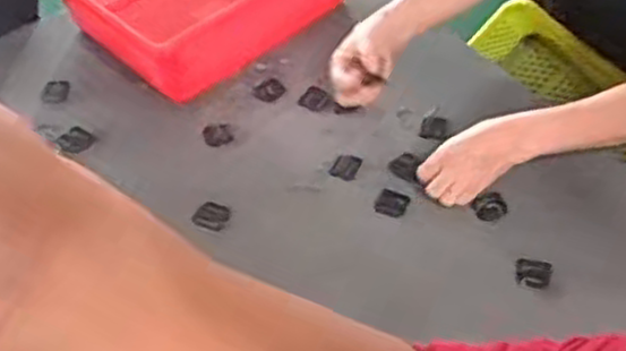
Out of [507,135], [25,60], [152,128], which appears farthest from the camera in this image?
[25,60]

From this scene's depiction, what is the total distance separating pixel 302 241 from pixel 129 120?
297 millimetres

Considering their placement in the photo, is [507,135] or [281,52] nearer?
[507,135]

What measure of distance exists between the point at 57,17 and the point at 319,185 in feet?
1.837

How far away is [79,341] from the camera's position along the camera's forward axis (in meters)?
0.198

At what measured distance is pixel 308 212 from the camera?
43.10 inches

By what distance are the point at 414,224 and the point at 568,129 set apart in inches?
8.90

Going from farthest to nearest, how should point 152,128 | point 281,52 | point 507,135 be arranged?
point 281,52, point 152,128, point 507,135

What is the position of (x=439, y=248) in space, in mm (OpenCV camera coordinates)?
(156, 90, 1064)

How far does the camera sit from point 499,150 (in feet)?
3.528

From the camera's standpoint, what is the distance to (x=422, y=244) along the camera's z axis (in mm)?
1068

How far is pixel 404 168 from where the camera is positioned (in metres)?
1.105

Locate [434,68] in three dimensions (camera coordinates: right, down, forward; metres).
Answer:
(0.175, -0.154, 1.247)

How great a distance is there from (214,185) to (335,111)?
0.656 ft

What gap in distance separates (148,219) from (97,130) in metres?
0.983

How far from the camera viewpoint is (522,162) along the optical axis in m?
1.093

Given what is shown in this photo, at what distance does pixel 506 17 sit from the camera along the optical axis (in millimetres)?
1410

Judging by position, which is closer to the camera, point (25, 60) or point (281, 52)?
point (281, 52)

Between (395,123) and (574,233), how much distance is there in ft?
0.917

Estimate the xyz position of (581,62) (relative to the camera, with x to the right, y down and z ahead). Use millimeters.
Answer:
(445, -187, 1423)

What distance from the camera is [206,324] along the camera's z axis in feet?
0.750

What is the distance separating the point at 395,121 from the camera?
119.2 centimetres

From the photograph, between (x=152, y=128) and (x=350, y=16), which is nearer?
(x=152, y=128)
